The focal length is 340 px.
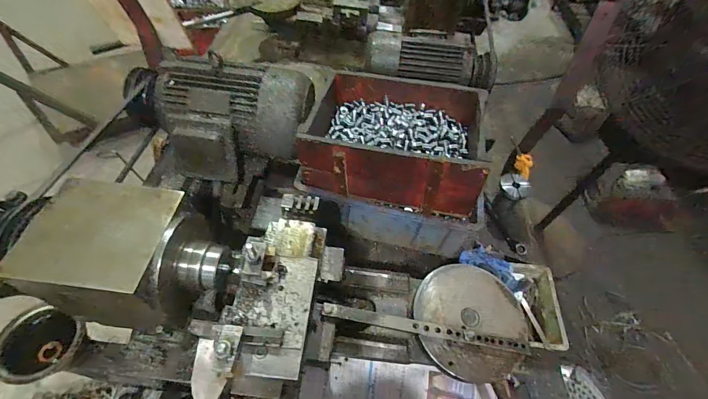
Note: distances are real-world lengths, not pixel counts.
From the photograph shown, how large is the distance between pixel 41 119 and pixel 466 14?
187.5cm

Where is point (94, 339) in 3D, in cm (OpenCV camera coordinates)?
(-48.8, 26.2, 63.3)

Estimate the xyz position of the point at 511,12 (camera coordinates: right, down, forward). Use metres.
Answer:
(0.527, -0.627, 1.131)

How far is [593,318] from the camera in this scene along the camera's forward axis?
150.3 cm

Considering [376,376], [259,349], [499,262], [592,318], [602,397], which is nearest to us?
[259,349]

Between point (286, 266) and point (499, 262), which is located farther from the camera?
point (499, 262)

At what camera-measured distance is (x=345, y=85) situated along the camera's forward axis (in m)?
0.773

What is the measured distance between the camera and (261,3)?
1149mm

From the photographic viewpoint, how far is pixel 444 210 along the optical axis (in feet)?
2.329

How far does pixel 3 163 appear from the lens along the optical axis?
1637 millimetres

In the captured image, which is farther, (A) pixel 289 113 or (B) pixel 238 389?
(A) pixel 289 113

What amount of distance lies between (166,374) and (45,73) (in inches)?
89.01

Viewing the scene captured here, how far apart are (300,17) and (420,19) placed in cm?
41.6

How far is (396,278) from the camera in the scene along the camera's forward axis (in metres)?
0.620

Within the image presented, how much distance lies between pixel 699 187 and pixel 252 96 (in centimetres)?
184.4

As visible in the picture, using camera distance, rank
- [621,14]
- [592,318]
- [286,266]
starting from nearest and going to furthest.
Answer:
[286,266]
[592,318]
[621,14]

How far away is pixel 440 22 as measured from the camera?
3.774ft

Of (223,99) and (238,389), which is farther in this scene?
(223,99)

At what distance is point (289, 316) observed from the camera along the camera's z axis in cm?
49.3

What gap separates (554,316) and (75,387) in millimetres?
1626

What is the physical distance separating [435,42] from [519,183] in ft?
1.452

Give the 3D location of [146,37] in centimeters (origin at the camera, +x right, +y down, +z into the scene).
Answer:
(-51.6, -40.2, 83.7)

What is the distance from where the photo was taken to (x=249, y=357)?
45.9 cm
